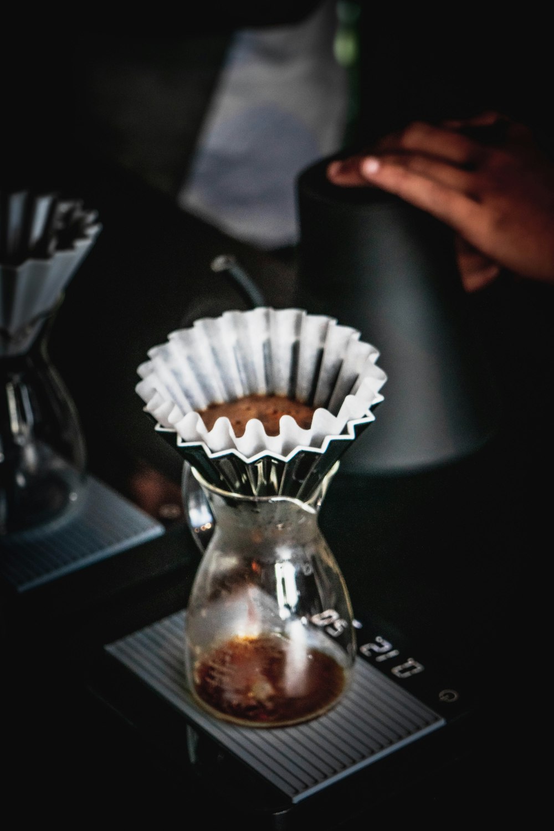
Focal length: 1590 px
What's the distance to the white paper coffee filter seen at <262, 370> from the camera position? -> 82.7 centimeters.
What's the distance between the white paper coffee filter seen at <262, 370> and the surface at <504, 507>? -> 22.4 centimeters.
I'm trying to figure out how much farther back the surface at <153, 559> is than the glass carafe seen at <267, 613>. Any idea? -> 15.5 centimeters.
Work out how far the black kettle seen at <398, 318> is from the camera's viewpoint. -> 96.2 centimeters.
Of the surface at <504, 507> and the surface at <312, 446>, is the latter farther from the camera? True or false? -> False.
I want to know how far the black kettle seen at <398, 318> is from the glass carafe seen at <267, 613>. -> 24.6 centimeters.
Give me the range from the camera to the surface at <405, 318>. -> 96.2 centimeters.
